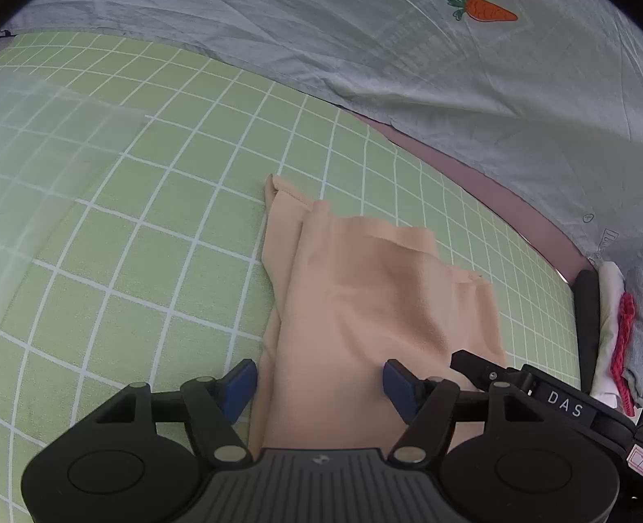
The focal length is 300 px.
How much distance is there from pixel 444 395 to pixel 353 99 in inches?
12.39

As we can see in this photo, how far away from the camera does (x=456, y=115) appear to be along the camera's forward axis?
0.310 meters

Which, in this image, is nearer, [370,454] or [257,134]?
[370,454]

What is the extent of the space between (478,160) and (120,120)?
40.6 cm

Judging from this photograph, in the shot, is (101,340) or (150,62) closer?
(101,340)

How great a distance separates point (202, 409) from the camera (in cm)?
7.5

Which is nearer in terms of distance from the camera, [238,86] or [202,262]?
[202,262]

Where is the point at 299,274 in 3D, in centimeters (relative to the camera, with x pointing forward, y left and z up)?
(17.7, 1.3, -0.7)

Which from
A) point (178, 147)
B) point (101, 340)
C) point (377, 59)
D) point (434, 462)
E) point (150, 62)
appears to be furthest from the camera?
point (377, 59)

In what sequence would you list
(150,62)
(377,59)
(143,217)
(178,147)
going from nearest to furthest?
(143,217) < (178,147) < (150,62) < (377,59)

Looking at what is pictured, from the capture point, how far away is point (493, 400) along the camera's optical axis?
0.074m

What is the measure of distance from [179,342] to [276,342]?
0.179ft

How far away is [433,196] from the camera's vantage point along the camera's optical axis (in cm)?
32.8

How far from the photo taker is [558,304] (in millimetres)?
436

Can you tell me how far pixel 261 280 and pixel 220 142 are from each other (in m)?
0.119

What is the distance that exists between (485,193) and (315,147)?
0.899 ft

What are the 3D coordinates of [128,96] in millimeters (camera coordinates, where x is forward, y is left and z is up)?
(194, 163, 147)

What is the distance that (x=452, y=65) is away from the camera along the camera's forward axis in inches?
10.07

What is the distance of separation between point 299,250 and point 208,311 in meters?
0.066

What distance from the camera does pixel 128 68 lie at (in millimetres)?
207

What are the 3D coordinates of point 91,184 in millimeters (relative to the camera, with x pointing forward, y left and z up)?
(154, 150, 56)

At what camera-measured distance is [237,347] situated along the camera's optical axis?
0.160 metres

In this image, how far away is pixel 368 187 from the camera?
10.83 inches
